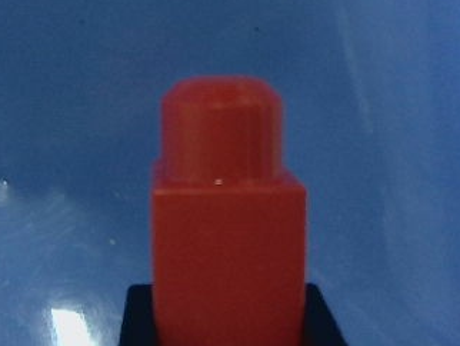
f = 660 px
Query: Looking through the wrist camera, do I go up or down to face the block at (223, 228) head-on? Tell me briefly.
Result: Camera frame says up.
